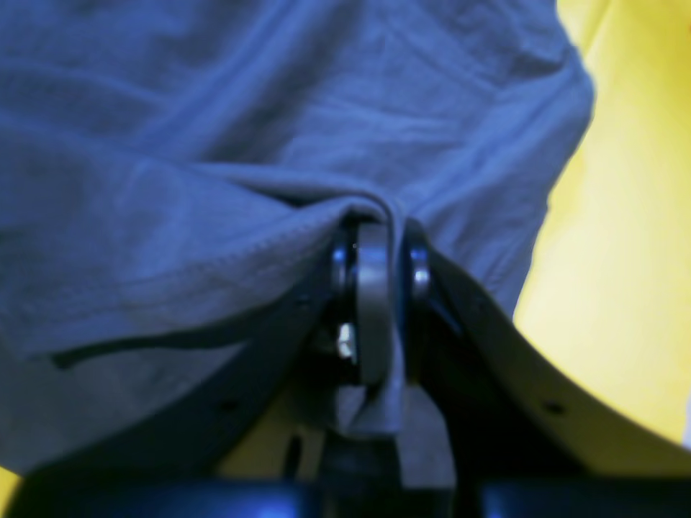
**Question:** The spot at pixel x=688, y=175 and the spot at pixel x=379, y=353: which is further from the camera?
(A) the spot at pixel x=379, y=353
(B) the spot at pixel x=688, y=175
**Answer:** (B)

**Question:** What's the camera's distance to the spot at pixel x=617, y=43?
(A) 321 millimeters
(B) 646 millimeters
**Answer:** (A)

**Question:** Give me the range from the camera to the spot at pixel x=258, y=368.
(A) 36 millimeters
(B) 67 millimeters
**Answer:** (B)

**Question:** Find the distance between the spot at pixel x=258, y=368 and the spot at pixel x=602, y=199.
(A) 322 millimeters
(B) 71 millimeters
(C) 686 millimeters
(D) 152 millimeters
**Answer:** (A)

